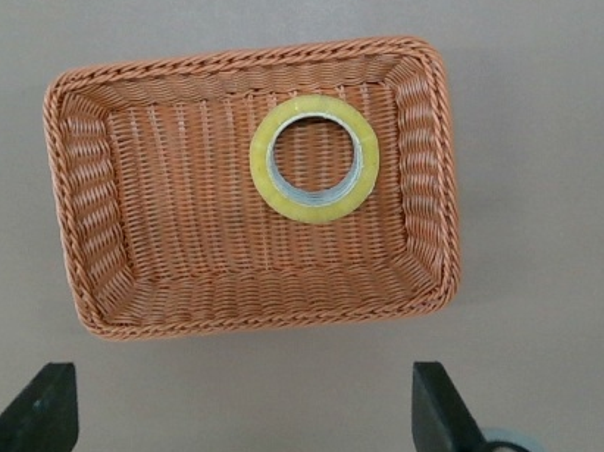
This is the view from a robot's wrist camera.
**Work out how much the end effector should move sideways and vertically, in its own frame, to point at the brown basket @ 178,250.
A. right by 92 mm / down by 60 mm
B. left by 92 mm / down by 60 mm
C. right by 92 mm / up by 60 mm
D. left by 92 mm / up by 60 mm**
B

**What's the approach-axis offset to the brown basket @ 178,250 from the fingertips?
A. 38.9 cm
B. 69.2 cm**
A

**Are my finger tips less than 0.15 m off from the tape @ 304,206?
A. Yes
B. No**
B

